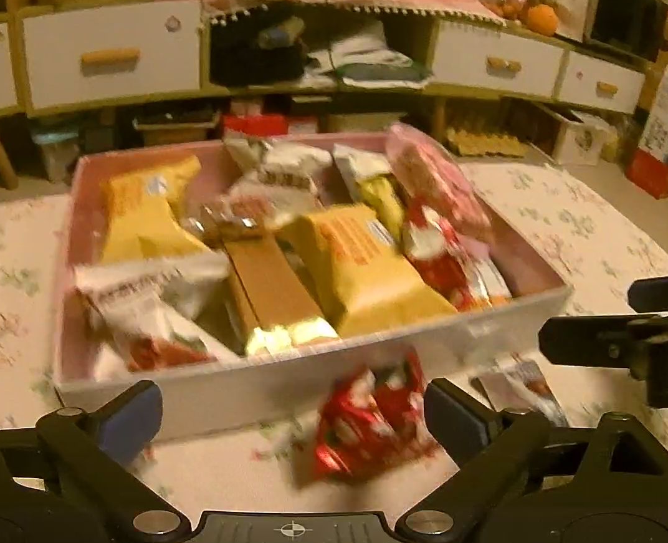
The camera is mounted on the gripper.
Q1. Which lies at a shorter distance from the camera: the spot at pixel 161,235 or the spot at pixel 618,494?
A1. The spot at pixel 618,494.

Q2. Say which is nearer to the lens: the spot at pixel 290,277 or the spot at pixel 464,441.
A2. The spot at pixel 464,441.

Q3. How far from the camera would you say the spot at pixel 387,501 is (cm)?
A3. 17.2 cm.

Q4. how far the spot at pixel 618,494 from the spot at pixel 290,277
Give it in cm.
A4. 17.4 cm.

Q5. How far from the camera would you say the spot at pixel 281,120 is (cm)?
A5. 100.7 cm.

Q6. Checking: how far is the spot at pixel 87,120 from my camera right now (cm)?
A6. 84.1 cm.

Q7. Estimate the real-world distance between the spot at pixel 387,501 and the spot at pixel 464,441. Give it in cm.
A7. 8.3 cm.

